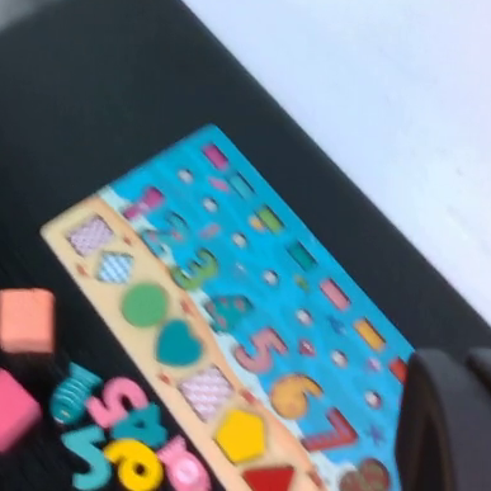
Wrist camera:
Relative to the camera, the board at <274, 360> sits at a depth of 57.2 cm.
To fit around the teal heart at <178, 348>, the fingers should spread 3.2 cm.
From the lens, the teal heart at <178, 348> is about 57.1 cm away.
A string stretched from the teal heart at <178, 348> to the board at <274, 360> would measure 7.2 cm.
